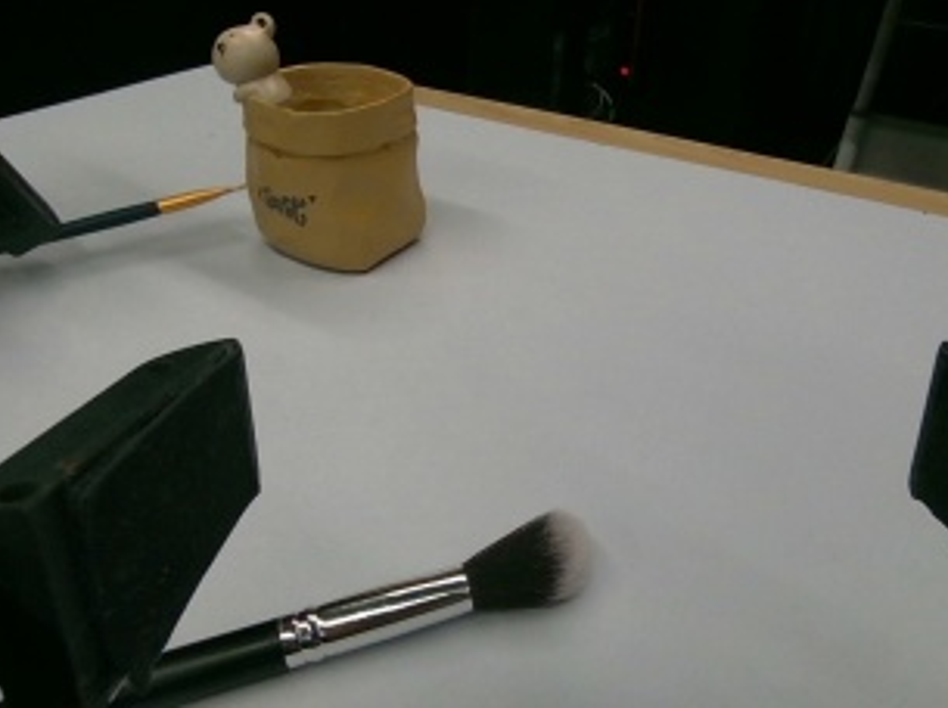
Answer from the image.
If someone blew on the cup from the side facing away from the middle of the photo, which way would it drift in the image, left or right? Right.
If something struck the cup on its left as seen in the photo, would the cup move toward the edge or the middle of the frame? The middle.
